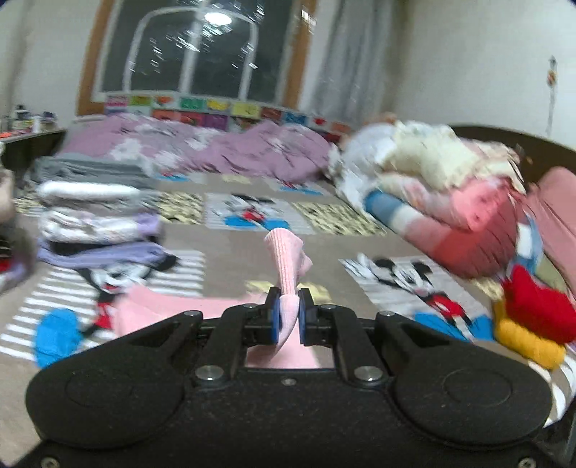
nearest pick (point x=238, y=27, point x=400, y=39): Point x=238, y=27
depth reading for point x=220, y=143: 1.4 m
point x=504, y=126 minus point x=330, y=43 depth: -0.5 m
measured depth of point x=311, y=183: 1.4 m
